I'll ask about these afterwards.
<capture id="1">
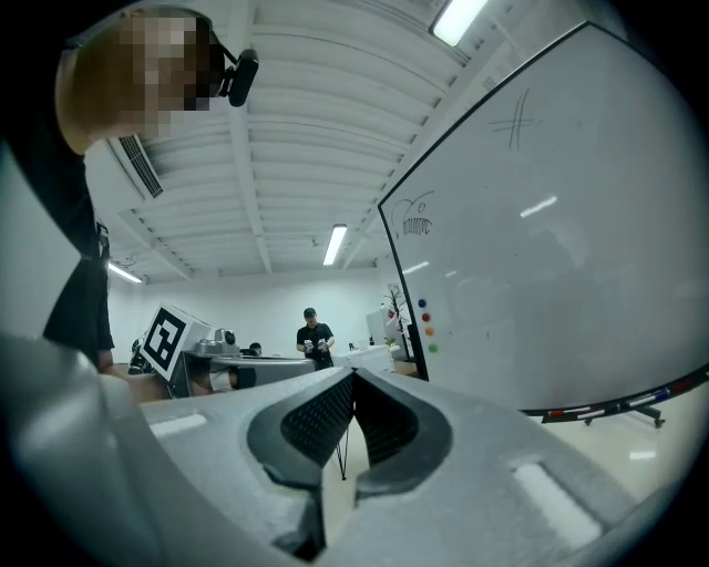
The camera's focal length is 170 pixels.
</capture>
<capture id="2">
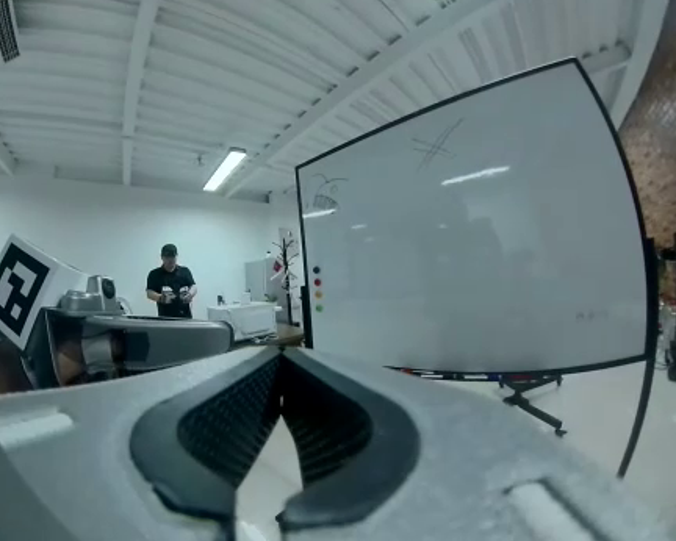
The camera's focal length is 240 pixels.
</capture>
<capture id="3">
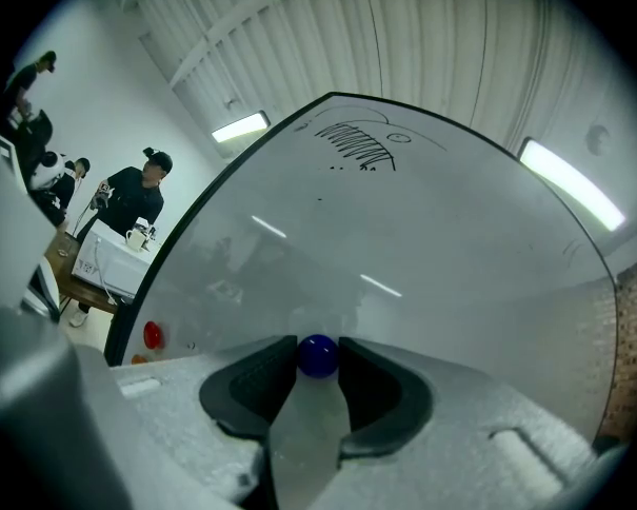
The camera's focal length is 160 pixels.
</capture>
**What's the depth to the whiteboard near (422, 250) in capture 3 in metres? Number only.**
0.12

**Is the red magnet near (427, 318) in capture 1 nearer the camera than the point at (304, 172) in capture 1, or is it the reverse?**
red magnet near (427, 318) in capture 1

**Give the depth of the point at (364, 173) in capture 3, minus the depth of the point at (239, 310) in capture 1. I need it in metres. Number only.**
-2.85

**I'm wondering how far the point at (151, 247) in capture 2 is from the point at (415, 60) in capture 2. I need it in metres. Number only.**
4.02

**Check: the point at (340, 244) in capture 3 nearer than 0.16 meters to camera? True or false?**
True.

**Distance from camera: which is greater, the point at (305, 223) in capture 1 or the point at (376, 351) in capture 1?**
point at (305, 223) in capture 1

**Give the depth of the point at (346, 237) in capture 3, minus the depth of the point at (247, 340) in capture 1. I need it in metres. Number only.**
-2.75

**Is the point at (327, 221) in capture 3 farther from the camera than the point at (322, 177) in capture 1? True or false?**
False.

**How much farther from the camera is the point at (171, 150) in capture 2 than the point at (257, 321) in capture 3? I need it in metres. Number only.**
2.15

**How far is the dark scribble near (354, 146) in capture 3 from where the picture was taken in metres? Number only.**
0.18

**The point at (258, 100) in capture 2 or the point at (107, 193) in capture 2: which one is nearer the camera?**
point at (258, 100) in capture 2

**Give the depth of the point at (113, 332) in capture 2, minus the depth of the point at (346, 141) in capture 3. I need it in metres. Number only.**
-0.07

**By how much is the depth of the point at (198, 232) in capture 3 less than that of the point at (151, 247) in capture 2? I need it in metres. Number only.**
2.63

